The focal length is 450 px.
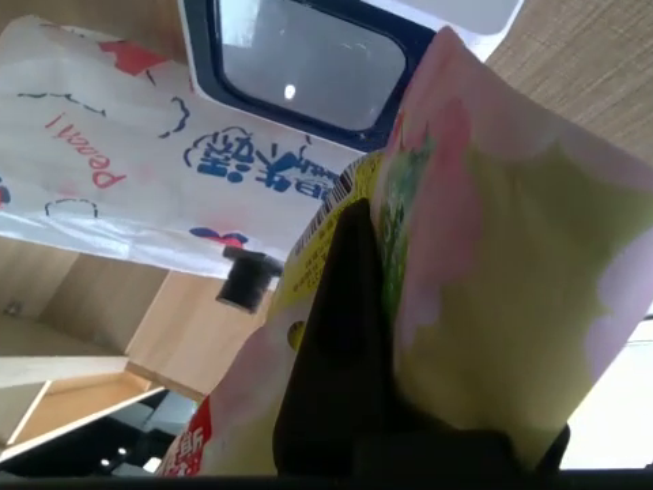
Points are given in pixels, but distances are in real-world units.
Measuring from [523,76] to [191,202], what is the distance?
0.19m

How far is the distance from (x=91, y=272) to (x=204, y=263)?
0.43 meters

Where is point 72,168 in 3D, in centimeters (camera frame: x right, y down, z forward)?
(-14.6, -4.5, 26.4)

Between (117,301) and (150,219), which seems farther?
(117,301)

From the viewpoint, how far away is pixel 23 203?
25.5 centimetres

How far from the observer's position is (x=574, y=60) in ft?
0.59

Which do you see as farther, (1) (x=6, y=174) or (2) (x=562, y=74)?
(1) (x=6, y=174)

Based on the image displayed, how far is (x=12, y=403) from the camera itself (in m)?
0.69

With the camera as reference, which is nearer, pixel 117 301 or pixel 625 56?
pixel 625 56

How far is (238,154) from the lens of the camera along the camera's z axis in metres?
0.29

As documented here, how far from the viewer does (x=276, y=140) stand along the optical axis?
0.971ft

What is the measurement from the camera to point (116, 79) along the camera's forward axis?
11.59 inches

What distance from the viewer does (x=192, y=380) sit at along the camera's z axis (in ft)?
2.46

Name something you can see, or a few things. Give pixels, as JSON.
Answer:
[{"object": "pouch", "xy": [513, 272]}]

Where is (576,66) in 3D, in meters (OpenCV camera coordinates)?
(0.106, -0.076, 0.182)

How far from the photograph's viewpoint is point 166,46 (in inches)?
11.67

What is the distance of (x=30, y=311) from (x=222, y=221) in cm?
57.4

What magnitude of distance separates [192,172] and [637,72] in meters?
0.23
